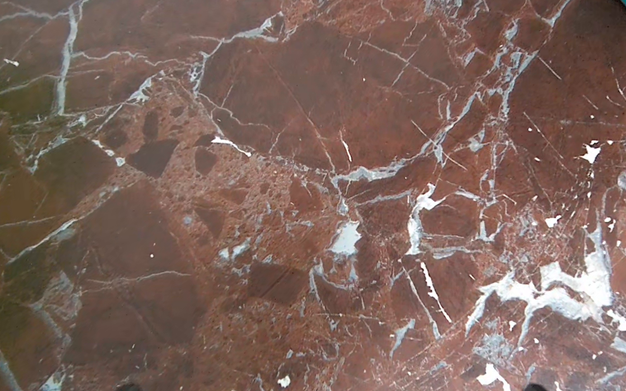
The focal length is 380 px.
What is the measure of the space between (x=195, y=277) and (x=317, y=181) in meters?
0.087

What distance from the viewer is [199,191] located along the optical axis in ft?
0.767

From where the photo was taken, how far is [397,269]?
0.694 ft

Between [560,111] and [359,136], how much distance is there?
5.05 inches

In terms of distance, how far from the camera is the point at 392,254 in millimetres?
214

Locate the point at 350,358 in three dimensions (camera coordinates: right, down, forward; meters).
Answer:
(0.021, 0.081, 0.201)

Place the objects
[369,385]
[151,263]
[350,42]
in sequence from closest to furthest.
[369,385]
[151,263]
[350,42]

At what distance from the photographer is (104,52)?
268 mm

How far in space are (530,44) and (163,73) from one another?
0.812 ft

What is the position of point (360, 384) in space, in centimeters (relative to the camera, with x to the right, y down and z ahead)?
(2.5, 9.2, 19.7)

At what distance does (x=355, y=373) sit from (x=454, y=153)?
5.23 inches

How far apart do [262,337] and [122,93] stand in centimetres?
17.5

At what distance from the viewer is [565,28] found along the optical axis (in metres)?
0.246

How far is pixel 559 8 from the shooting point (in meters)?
0.251

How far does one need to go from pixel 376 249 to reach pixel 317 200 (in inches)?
1.74

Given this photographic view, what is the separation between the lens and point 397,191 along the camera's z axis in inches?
8.83

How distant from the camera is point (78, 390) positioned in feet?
0.682

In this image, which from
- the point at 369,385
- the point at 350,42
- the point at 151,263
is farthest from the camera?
the point at 350,42

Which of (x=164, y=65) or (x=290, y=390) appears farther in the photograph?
(x=164, y=65)

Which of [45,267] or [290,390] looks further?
[45,267]

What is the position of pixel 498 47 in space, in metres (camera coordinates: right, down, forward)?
(0.125, -0.093, 0.246)

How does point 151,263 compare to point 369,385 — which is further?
point 151,263

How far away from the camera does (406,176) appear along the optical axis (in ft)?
0.742
